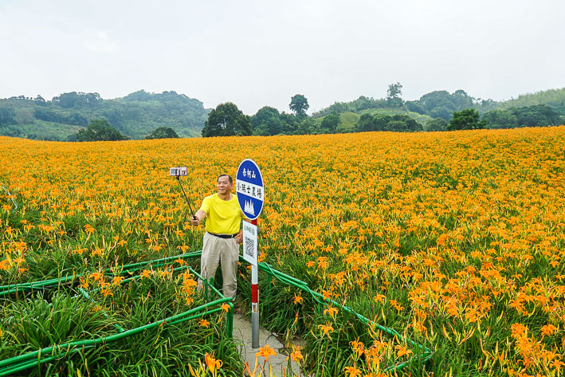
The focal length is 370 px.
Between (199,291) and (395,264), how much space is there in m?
2.36

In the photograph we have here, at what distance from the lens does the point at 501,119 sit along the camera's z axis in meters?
47.2

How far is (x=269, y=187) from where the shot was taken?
9.30 metres

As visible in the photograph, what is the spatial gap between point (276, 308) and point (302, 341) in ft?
1.89

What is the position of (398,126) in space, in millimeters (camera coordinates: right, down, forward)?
(13834, -7479, 44025)

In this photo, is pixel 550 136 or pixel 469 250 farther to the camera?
pixel 550 136

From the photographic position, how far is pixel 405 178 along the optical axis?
34.7 ft

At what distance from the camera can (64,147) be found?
19.7 meters

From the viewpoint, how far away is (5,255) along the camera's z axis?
3972 millimetres

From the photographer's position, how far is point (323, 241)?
5.22 metres

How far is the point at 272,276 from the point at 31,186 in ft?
21.1

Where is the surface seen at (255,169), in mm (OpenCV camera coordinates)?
(-260, -183, 3443)

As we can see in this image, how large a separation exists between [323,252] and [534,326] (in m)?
2.40

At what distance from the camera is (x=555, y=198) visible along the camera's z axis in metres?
8.25

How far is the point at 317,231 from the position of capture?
18.2ft

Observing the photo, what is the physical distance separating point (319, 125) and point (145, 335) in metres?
56.7

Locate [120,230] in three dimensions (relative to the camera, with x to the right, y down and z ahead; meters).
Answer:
(-2.34, 0.60, 5.25)

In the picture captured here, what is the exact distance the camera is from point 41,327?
271 centimetres

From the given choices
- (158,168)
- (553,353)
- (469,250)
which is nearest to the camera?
(553,353)

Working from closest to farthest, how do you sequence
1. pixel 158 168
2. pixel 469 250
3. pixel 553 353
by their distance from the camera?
pixel 553 353 < pixel 469 250 < pixel 158 168

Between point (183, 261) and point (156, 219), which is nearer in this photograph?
point (183, 261)

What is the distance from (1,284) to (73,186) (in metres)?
5.47
